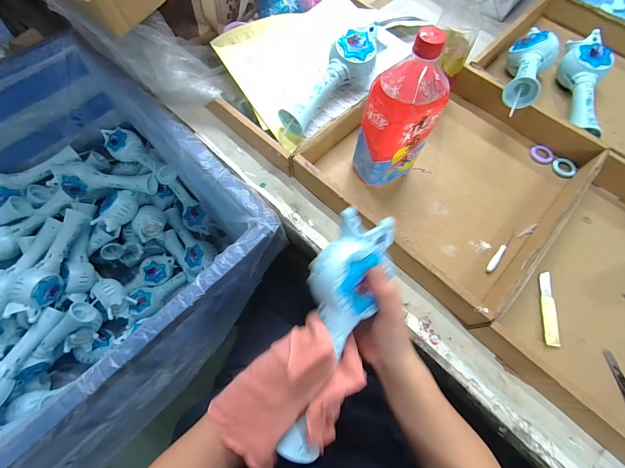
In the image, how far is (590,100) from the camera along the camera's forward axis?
515 millimetres

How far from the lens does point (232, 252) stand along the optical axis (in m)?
0.42

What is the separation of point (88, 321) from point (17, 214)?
292mm

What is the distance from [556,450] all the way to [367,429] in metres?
0.22

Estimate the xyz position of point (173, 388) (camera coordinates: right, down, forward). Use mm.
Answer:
(-254, 284, 542)

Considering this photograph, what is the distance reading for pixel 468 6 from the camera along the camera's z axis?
1.400ft

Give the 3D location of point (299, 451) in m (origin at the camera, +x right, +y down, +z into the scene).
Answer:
(-0.012, 0.198, 0.269)

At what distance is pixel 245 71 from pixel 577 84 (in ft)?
1.96

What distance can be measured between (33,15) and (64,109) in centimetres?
23.8

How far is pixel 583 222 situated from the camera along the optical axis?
1.538 feet

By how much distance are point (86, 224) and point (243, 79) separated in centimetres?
49.9

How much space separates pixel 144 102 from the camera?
1.747ft

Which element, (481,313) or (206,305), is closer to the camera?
(481,313)

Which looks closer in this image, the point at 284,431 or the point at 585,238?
the point at 284,431

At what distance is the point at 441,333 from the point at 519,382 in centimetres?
11.2

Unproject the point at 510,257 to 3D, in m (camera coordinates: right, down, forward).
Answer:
(0.297, 0.036, 0.444)

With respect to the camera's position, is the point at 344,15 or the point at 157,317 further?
the point at 344,15

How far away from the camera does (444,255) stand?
1.457 ft

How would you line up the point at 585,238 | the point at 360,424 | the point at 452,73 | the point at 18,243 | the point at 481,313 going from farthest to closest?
the point at 18,243
the point at 452,73
the point at 585,238
the point at 360,424
the point at 481,313

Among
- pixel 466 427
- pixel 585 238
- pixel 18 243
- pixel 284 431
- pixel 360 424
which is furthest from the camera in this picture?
pixel 18 243

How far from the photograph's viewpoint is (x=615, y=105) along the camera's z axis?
0.65 m

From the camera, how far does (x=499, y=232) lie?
0.46 m

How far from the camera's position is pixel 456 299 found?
382mm
